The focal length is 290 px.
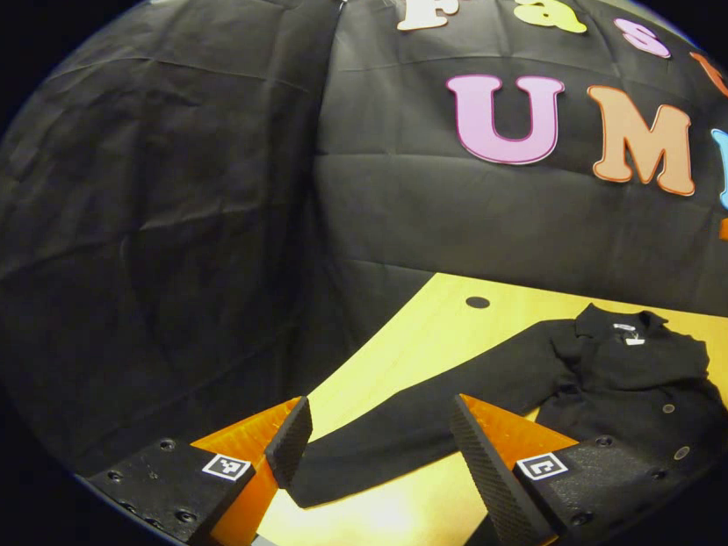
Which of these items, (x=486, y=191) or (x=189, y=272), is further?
(x=486, y=191)

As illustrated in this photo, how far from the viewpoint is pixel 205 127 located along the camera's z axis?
41.7 centimetres

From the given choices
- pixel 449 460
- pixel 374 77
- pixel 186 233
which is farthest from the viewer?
pixel 374 77

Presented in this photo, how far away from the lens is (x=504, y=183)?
58.5 cm

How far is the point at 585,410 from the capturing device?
0.21 metres

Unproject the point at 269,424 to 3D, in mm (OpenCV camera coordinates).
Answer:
(-45, 78, 104)

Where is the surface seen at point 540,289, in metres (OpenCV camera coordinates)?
(0.454, 0.050, 0.614)

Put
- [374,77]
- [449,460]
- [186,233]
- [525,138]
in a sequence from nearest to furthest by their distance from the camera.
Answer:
1. [449,460]
2. [186,233]
3. [525,138]
4. [374,77]

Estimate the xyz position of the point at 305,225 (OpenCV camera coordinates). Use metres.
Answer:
(-0.173, -0.157, 0.787)

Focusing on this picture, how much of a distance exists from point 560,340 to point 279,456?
1.383ft

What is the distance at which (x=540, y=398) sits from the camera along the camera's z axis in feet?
0.81

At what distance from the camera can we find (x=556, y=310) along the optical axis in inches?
18.60

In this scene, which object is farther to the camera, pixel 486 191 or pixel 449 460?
pixel 486 191

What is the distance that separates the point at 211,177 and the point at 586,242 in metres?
0.86

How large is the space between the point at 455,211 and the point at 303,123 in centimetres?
51.3

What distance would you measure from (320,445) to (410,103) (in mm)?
857

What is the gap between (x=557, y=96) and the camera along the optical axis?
0.42m

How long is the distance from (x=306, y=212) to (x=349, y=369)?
57.3 cm

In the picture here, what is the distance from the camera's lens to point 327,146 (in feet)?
2.50

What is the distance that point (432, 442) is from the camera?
0.751ft

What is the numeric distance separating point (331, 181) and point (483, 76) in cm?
56.9

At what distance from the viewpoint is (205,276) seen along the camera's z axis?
0.48 m

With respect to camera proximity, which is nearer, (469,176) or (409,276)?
(469,176)
